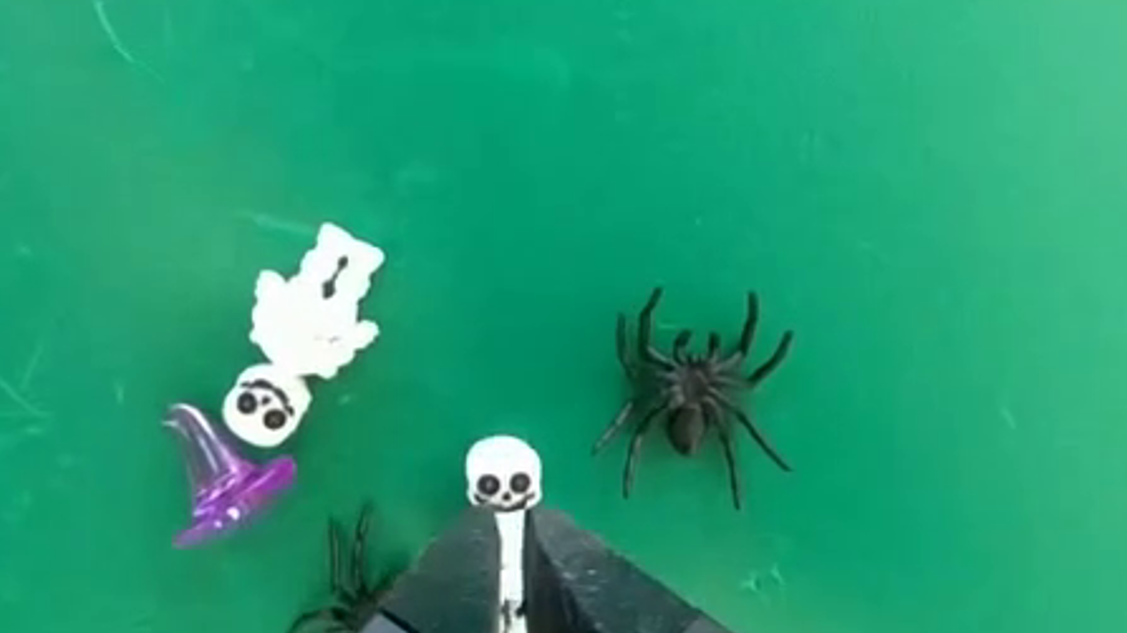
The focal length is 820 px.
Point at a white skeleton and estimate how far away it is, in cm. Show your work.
Location: (311, 334)
Opposite edges: (223, 414), (370, 245)
Size in pixels = sqrt((370 - 223)^2 + (414 - 245)^2) = 224 px
Physical size ≈ 3.5 cm
Depth = focal length * physical size / size in pixels = 820 * 3.5 / 224 = 12.8 cm
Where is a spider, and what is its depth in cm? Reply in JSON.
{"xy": [692, 389], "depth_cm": 13.0}
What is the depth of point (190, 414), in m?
0.14
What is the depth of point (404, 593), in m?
0.08
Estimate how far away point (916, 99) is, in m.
0.12
